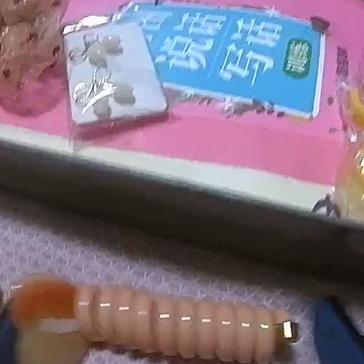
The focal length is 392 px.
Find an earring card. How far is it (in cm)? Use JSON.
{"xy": [113, 79], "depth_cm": 16.5}
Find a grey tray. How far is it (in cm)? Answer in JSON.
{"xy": [241, 232], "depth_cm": 11.0}
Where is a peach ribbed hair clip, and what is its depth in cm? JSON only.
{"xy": [177, 327], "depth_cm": 10.1}
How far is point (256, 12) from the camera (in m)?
0.212
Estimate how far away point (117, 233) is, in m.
0.132
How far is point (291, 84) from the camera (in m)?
0.175
